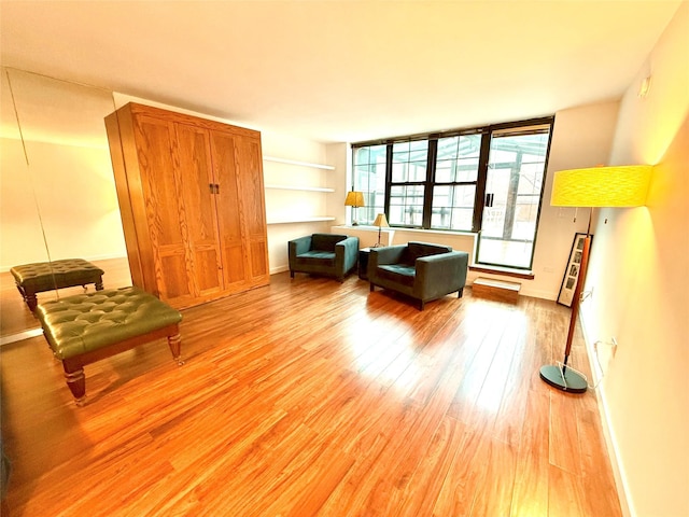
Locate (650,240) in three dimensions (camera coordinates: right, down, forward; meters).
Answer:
(1.66, -0.10, 1.44)

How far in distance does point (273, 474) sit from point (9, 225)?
303cm

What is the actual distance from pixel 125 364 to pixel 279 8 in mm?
2752

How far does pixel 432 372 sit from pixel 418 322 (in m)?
0.86

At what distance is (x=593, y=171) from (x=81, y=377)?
333 centimetres

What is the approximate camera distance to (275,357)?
7.31 feet

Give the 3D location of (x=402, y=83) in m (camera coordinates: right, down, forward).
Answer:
(0.55, -1.68, 2.56)

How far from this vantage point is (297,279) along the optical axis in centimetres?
443

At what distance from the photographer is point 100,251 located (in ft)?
8.98

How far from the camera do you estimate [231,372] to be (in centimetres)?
203

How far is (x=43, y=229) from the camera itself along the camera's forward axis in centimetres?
242

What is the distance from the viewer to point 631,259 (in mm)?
1747

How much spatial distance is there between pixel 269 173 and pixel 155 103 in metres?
1.72

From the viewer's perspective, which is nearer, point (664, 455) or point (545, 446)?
point (664, 455)

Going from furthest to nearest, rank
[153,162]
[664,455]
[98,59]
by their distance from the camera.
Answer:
[153,162] → [98,59] → [664,455]

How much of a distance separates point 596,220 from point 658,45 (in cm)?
185

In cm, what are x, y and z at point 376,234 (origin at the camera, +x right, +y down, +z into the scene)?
(57, -43, 476)

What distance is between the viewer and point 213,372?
80.0 inches

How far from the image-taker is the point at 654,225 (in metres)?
1.41

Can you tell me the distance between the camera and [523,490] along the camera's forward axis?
47.9 inches

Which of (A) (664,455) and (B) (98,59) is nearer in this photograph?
(A) (664,455)

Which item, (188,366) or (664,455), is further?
(188,366)

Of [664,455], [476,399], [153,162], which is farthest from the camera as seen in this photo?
[153,162]
